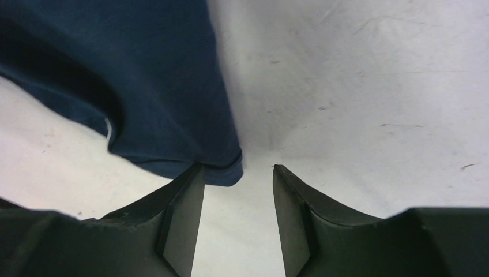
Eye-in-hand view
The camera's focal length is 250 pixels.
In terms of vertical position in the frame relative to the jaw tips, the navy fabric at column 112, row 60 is further up.
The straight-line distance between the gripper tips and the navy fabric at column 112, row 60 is 8.6 centimeters.
